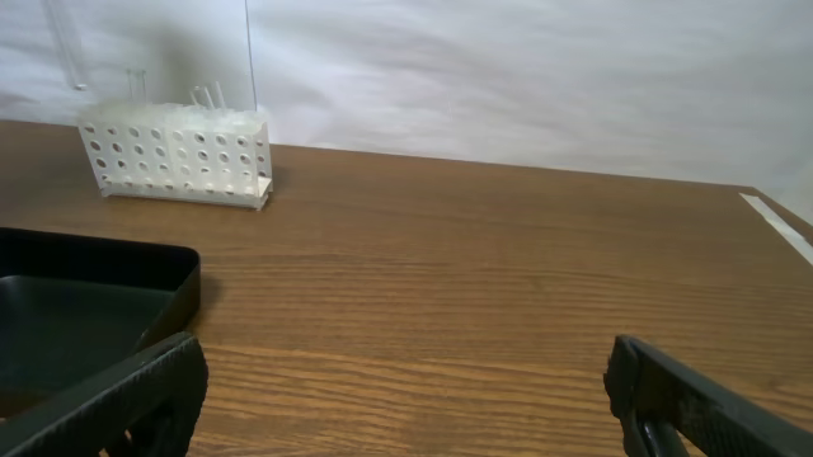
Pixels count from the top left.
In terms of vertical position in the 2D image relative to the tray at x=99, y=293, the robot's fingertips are further down.
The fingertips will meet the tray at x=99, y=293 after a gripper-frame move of 25.0 cm left, 12.8 cm down and 19.2 cm forward.
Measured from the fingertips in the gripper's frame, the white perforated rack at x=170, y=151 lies 25.0 cm left, 5.7 cm down and 34.2 cm forward.
